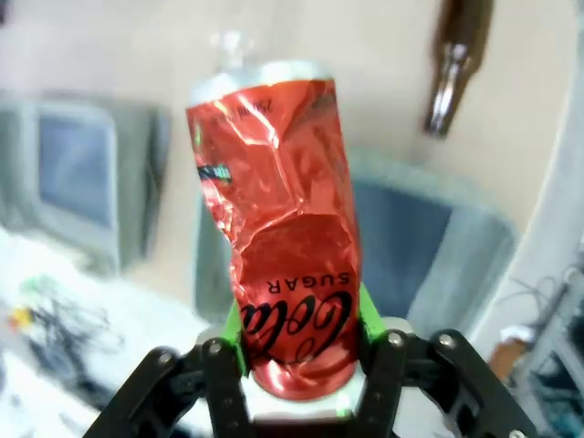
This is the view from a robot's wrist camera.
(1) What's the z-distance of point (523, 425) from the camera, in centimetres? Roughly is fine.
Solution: 6
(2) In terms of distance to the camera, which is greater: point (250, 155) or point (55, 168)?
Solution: point (55, 168)
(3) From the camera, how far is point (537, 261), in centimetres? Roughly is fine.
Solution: 114
